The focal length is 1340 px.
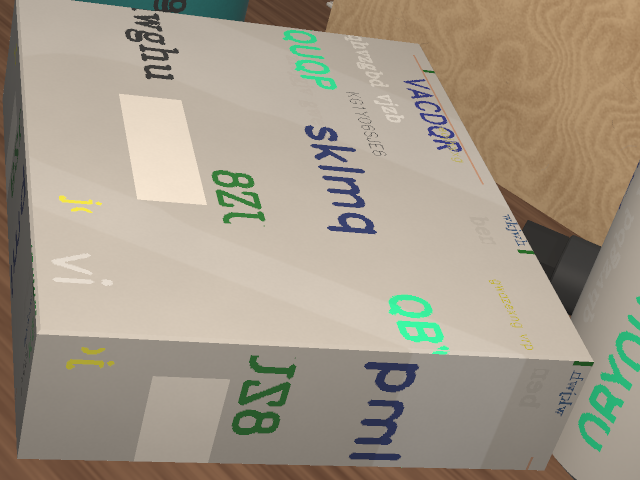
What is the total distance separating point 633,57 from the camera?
43.8 cm

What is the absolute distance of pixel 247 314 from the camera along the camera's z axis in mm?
325

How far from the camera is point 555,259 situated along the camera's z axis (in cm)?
43.0

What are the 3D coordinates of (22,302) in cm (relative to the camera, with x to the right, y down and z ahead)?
(-7.5, 1.6, 33.8)

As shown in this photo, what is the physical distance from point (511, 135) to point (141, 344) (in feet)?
0.691

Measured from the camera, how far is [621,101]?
17.56 inches

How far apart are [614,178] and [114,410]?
0.211 metres

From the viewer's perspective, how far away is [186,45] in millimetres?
432

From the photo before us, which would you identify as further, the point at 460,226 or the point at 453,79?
the point at 453,79

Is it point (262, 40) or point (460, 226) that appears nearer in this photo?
point (460, 226)

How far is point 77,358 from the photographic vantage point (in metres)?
0.308

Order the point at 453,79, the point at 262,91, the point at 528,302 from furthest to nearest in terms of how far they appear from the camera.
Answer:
the point at 453,79 → the point at 262,91 → the point at 528,302

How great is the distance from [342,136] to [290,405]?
0.348ft

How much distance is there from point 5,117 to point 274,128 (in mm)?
96

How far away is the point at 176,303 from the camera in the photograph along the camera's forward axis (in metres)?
0.321

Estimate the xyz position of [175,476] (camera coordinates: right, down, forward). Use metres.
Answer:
(-0.036, 0.058, 0.332)

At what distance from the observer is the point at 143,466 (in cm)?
33.2
